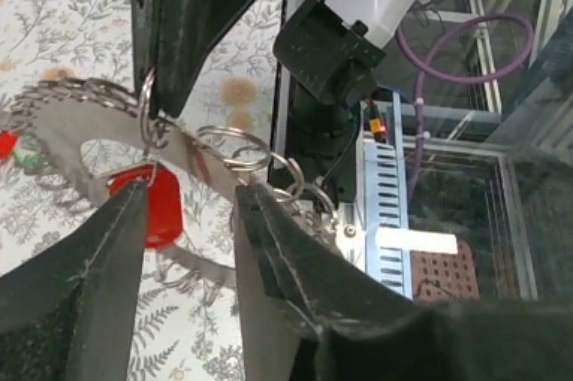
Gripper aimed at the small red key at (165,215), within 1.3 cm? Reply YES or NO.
NO
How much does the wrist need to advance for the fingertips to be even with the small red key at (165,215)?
1.1 cm or so.
